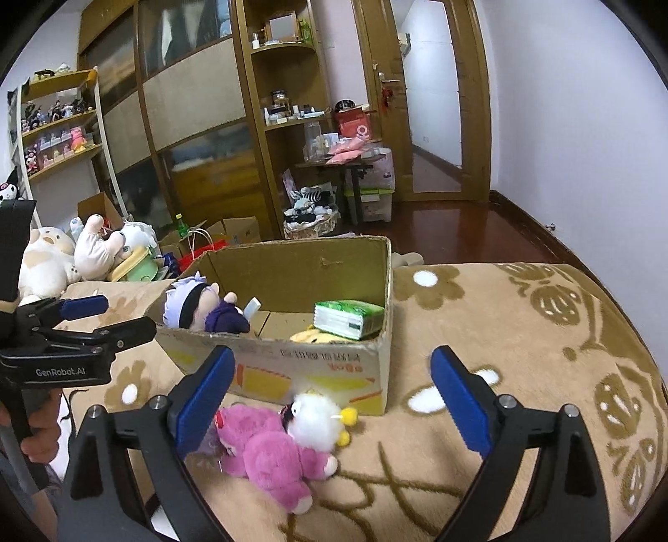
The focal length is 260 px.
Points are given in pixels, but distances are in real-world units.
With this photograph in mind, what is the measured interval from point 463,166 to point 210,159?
1751 millimetres

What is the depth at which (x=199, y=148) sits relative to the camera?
4.035 ft

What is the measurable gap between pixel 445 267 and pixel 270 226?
1.228 metres

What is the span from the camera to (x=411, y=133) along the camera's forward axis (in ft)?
5.134

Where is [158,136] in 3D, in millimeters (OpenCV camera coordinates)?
(-1026, -826, 1087)

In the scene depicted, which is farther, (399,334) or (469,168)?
(469,168)

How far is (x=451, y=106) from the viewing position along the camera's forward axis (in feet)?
4.633

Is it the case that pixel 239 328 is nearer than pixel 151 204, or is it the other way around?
pixel 239 328

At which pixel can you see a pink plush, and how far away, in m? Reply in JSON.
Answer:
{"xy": [267, 450], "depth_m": 0.164}

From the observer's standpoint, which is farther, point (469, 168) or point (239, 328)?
point (469, 168)

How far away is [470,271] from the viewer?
1.175 ft

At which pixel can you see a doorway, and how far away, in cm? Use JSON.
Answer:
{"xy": [434, 104], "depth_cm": 143.6}

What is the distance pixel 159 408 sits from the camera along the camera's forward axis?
0.200ft

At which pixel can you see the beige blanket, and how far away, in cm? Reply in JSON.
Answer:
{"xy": [522, 334], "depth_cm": 24.3}

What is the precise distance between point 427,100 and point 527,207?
39.89 inches

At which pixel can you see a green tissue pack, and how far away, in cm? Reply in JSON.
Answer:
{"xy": [349, 319], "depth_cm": 24.3}

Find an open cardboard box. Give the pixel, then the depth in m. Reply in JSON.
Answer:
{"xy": [317, 371], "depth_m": 0.184}

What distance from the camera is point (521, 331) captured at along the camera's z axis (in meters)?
0.246

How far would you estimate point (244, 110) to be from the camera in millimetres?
1031

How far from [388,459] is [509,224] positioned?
1.835 m

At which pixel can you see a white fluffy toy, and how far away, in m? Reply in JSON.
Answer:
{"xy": [313, 421], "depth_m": 0.185}

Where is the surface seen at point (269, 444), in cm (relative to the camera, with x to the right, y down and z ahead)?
(-5.0, 13.4, 17.1)

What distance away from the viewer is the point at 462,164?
1.640 meters
